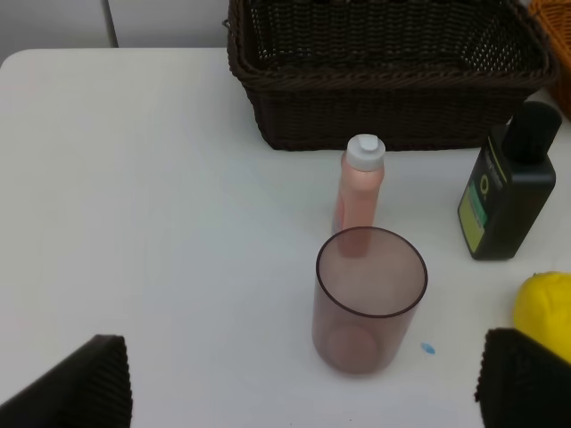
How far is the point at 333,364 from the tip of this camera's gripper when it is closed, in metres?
0.289

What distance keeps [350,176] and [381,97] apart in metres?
0.135

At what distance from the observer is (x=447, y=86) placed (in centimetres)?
48.3

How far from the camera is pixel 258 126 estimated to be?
1.891 ft

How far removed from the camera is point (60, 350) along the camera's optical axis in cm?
41.3

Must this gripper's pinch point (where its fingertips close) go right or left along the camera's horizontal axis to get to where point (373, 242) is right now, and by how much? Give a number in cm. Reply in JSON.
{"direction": "right", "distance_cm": 5.2}

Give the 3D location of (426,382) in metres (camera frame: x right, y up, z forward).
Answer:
(0.101, -0.122, 0.405)

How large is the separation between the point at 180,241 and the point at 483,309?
0.866 feet

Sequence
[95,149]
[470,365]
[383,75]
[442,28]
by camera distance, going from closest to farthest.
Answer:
[470,365] → [383,75] → [95,149] → [442,28]

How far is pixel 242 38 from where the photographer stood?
0.507 m

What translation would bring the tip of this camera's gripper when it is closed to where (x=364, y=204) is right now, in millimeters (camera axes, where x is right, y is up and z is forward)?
(54, 40, 293)

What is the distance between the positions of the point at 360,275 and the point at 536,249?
20.9 cm

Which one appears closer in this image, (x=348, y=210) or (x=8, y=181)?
(x=348, y=210)

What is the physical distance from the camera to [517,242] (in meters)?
0.450

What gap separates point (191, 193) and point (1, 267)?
0.173 m

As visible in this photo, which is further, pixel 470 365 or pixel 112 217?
pixel 112 217

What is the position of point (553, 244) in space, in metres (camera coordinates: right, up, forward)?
(0.237, -0.025, 0.493)

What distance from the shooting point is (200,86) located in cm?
63.8

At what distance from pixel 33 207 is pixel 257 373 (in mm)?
265

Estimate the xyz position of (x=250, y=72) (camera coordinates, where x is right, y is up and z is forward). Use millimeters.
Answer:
(-35, 127, 474)

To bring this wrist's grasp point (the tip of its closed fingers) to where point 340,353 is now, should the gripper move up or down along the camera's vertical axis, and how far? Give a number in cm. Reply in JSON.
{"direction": "down", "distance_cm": 6.5}

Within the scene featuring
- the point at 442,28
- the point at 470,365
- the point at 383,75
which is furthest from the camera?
the point at 442,28

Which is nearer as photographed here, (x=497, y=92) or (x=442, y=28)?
(x=497, y=92)

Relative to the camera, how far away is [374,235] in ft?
1.170

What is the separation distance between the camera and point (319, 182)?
0.538 metres

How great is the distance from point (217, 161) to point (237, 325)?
0.192 metres

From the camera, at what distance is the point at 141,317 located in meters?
0.432
